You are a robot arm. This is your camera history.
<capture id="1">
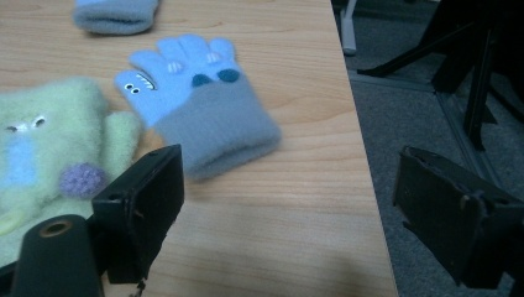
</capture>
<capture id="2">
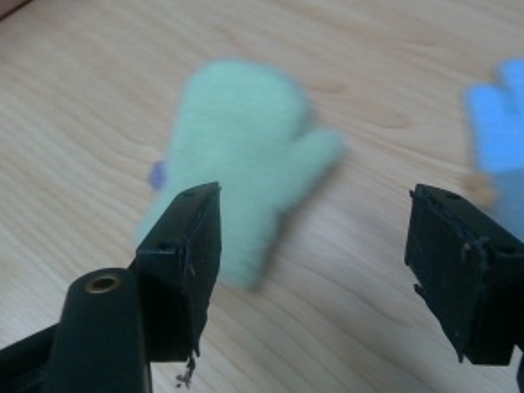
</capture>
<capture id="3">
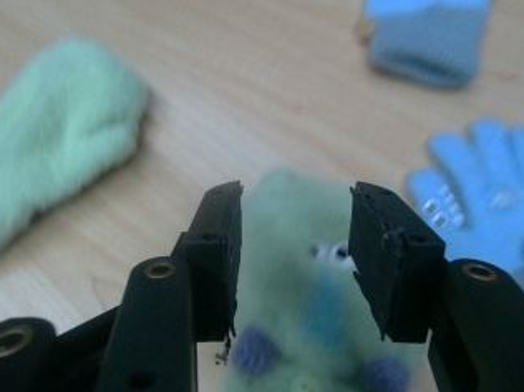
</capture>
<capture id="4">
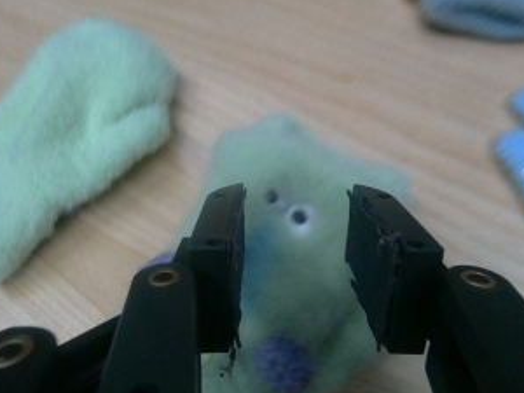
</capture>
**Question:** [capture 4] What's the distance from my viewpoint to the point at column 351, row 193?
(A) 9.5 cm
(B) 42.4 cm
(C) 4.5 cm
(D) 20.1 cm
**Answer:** A

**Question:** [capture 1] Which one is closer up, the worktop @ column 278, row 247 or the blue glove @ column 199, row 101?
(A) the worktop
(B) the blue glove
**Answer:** A

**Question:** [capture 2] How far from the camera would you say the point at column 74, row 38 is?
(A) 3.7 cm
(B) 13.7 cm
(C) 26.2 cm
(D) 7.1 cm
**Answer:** C

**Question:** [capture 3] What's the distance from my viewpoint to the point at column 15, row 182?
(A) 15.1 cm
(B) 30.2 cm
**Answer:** A

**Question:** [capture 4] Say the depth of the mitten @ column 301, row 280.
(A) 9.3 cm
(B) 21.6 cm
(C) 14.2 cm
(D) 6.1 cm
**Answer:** A

